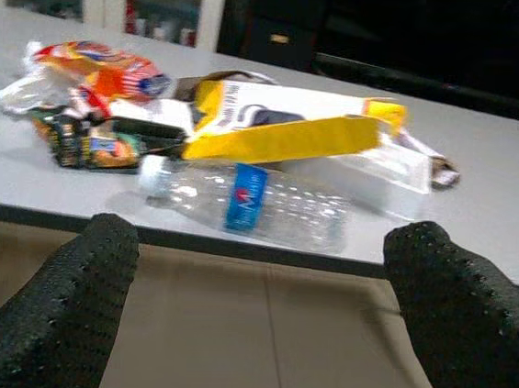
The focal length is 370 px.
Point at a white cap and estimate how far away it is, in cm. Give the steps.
Pixel: (151, 168)
Endpoints: (149, 196), (153, 155)
Apparent size = √((153 - 149)² + (196 - 155)²) = 41 px
True size ≈ 3.1 cm
Depth = focal length · true size / apparent size = 370 · 3.1 / 41 = 28.0 cm
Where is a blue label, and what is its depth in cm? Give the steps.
Pixel: (247, 194)
Endpoints: (240, 230), (252, 166)
Apparent size = √((252 - 240)² + (230 - 166)²) = 65 px
True size ≈ 4.8 cm
Depth = focal length · true size / apparent size = 370 · 4.8 / 65 = 27.3 cm
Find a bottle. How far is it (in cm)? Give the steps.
Pixel: (273, 206)
Endpoints: (139, 173), (343, 224)
Apparent size = √((343 - 139)² + (224 - 173)²) = 210 px
True size ≈ 16.6 cm
Depth = focal length · true size / apparent size = 370 · 16.6 / 210 = 29.2 cm
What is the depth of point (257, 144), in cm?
32.2
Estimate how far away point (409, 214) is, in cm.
35.8
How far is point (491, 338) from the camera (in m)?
0.063
